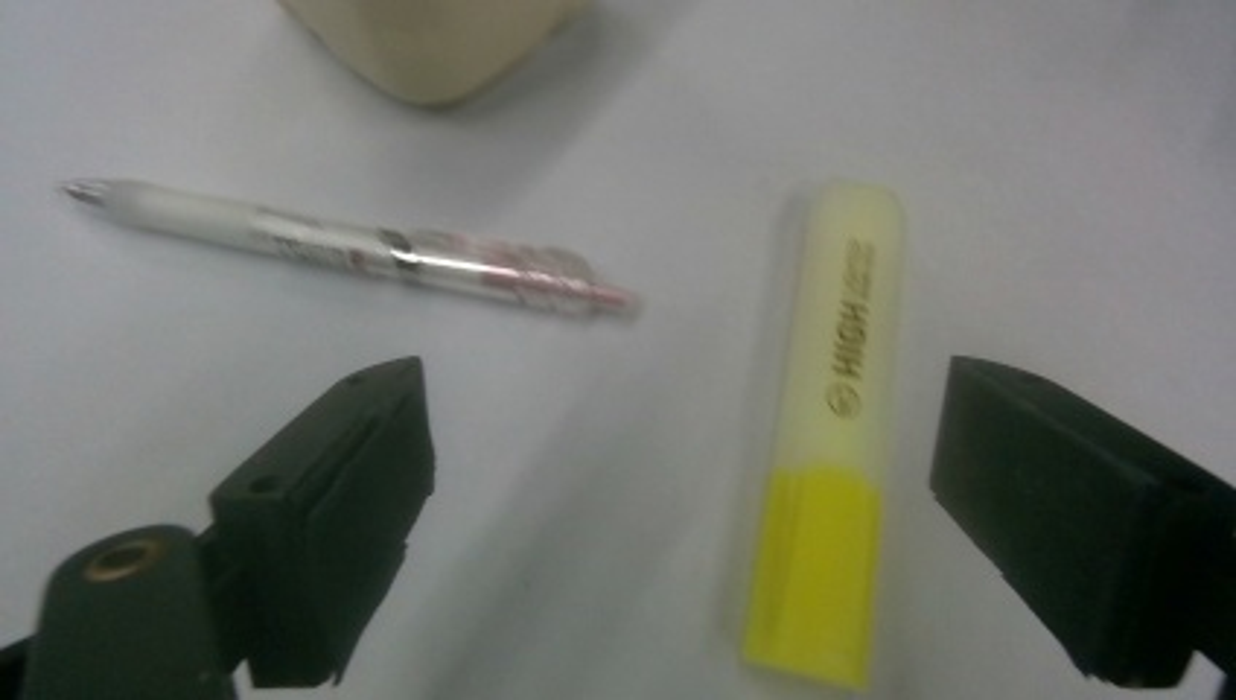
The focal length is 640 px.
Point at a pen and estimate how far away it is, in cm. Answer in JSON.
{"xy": [537, 278], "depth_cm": 15.6}
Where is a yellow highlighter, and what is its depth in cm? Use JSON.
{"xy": [811, 590], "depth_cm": 12.6}
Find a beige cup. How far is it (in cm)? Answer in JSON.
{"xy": [429, 51], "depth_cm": 15.8}
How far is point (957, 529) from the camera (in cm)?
14.7
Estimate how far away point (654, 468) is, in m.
0.149
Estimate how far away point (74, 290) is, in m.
0.156
